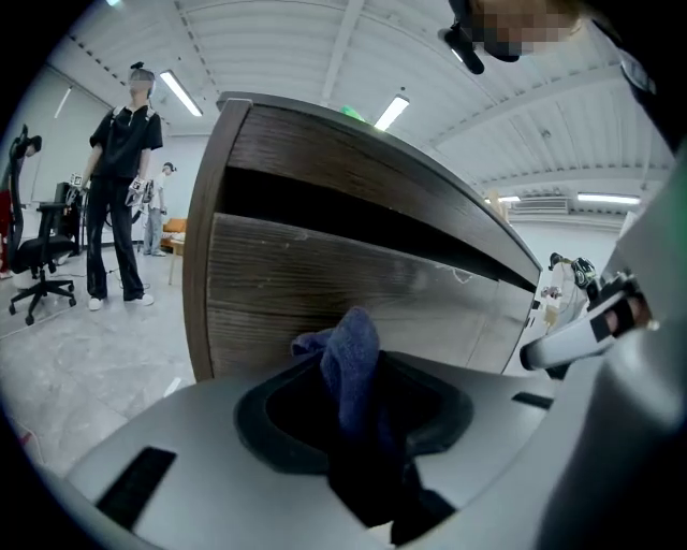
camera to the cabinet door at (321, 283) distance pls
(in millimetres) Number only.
112
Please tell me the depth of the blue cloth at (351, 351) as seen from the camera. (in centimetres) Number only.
8.0
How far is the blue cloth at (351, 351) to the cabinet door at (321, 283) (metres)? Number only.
0.051
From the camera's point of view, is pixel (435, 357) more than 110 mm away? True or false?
true
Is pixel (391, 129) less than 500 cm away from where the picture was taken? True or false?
true
